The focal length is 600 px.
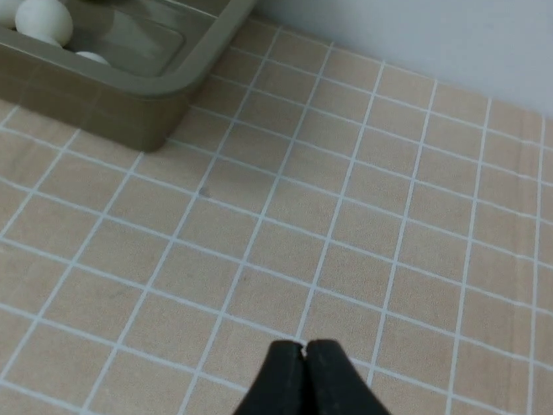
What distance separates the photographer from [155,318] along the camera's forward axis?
0.353 m

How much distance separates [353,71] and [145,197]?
0.218 m

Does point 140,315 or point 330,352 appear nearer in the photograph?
point 330,352

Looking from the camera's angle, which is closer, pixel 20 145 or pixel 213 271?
pixel 213 271

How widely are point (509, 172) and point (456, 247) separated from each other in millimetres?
95

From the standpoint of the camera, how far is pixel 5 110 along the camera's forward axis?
43.1cm

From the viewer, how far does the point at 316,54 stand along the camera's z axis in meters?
0.520

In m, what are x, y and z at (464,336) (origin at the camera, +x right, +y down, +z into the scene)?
(0.119, 0.082, 0.377)

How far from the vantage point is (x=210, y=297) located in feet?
1.202

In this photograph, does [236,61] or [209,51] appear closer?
[209,51]

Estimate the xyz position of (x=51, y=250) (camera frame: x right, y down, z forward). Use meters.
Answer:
(-0.138, 0.027, 0.370)

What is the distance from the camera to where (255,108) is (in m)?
0.471

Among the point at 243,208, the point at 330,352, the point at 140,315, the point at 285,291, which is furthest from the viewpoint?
the point at 243,208

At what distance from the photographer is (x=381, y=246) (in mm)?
410

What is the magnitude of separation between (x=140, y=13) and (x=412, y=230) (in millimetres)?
293

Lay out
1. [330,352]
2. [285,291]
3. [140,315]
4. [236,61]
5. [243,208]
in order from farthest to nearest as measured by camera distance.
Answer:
1. [236,61]
2. [243,208]
3. [285,291]
4. [140,315]
5. [330,352]

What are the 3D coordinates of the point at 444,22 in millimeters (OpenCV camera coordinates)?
(136, -149, 489)

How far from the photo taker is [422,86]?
1.697 feet

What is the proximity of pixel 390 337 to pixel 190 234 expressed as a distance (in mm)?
143

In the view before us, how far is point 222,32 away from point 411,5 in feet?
0.614

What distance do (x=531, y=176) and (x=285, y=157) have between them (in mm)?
196

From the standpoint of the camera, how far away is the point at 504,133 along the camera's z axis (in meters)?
0.497

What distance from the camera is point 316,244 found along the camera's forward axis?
402 millimetres
